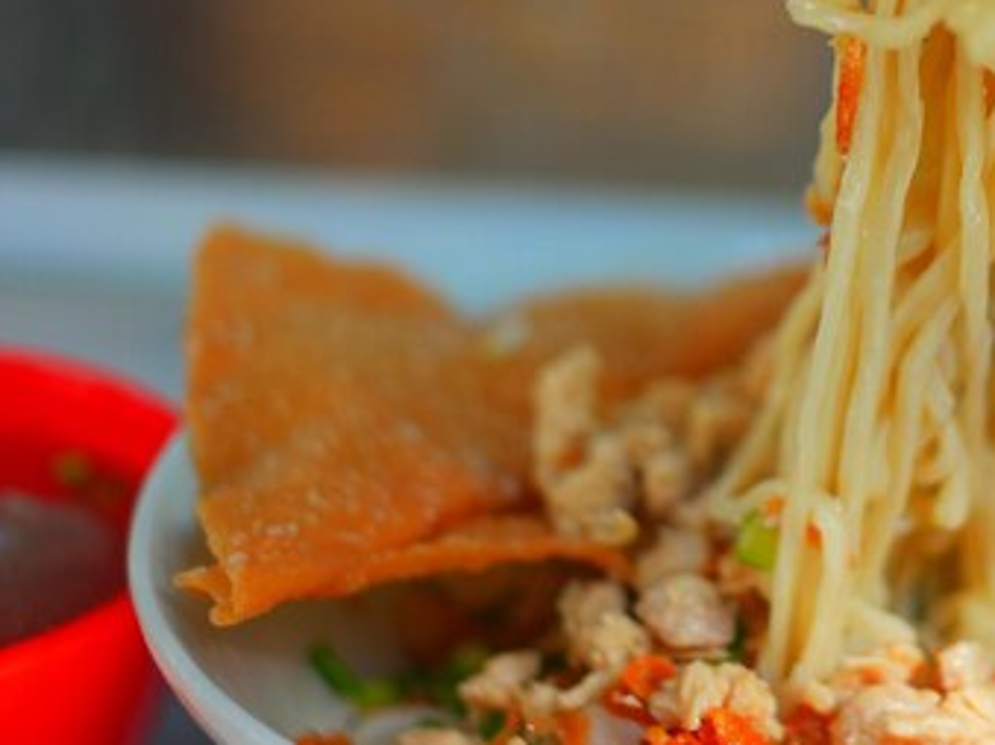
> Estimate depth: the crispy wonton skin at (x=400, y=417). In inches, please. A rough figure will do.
13 in
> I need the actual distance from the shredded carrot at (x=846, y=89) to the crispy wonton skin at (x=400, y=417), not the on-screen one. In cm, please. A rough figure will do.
8 cm
